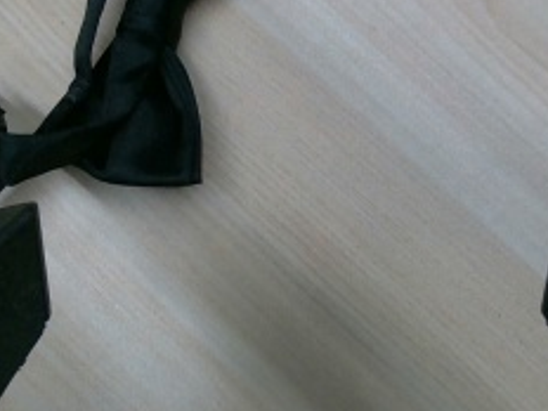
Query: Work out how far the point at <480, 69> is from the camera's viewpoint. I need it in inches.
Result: That's 6.2 in.
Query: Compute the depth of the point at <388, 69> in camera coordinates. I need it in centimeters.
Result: Depth: 15.7 cm.
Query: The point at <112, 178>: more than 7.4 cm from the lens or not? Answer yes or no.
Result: yes
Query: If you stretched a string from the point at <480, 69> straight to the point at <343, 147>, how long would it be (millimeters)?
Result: ~48 mm
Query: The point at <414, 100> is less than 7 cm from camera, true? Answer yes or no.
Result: no
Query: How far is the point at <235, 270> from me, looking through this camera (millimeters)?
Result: 153 mm.
